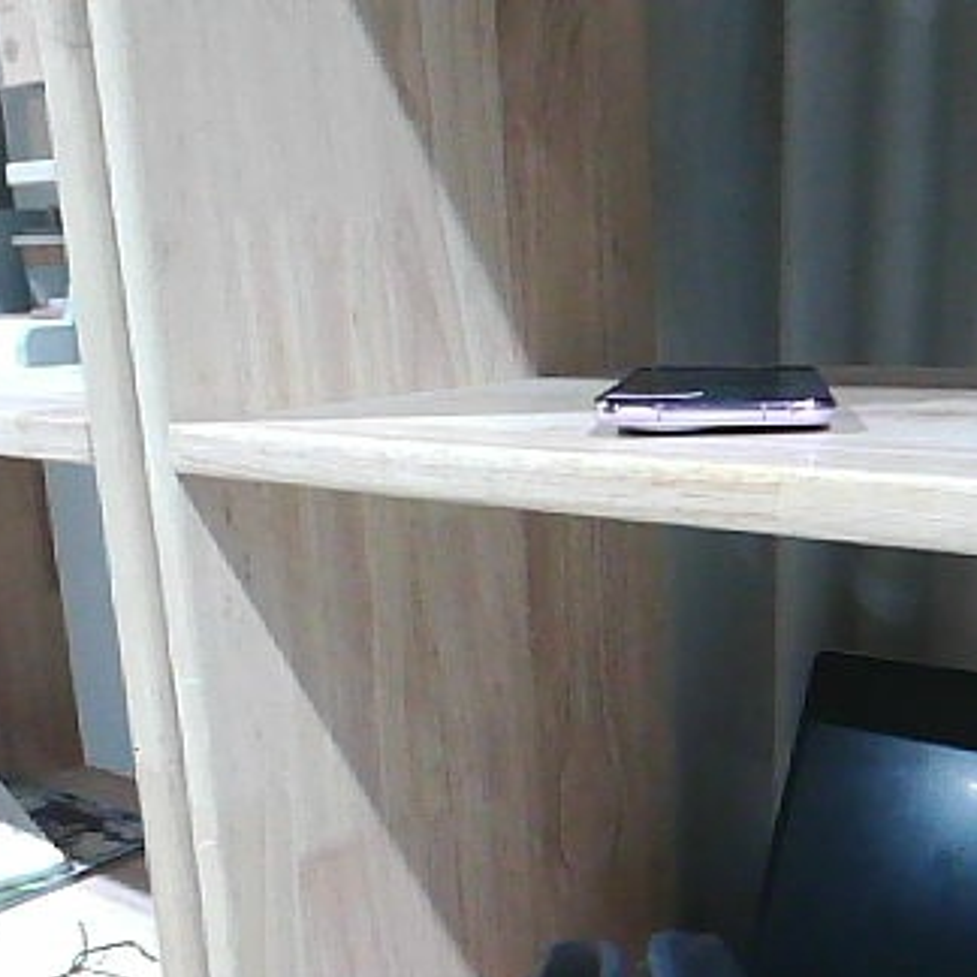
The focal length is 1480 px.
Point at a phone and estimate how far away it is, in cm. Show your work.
Location: (658, 399)
Endpoints: (595, 398), (833, 398)
Apparent size = 833 - 595 = 238 px
Real size ≈ 7.2 cm
Distance = focal length × real size / apparent size = 1480 × 7.2 / 238 = 44.8 cm
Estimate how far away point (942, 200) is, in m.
0.698
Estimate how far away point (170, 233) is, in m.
0.519
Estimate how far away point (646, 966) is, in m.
0.108
